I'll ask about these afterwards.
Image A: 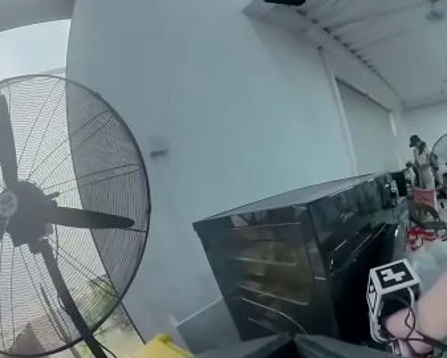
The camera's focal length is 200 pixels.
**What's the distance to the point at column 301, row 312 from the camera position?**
32.7cm.

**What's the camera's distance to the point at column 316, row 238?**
28.5cm.

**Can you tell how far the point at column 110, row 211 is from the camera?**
57.7cm.

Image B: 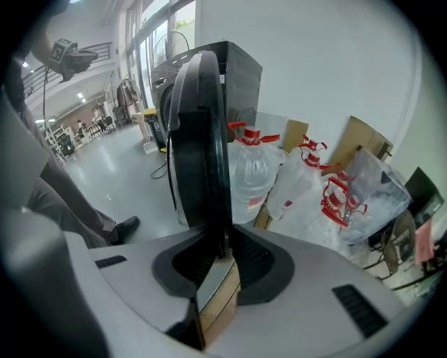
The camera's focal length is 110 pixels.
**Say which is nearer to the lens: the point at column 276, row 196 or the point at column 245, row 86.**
The point at column 245, row 86.

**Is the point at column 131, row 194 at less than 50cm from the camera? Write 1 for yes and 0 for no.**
0

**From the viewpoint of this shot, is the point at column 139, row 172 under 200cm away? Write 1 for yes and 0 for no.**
1

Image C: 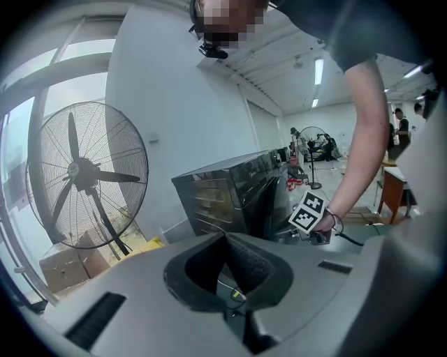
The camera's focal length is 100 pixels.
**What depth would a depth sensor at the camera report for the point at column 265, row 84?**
298.7cm.

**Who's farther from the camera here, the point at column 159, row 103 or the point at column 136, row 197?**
The point at column 159, row 103.

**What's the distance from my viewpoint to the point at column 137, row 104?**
72.2cm.

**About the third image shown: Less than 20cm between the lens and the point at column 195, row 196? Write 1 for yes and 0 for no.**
0

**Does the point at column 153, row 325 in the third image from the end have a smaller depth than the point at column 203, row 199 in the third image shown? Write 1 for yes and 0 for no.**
0

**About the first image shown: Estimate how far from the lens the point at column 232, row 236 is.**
45.7cm.

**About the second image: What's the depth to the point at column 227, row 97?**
37.1cm.

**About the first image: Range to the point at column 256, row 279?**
42.0cm.

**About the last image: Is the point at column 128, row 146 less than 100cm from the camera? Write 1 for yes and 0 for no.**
1

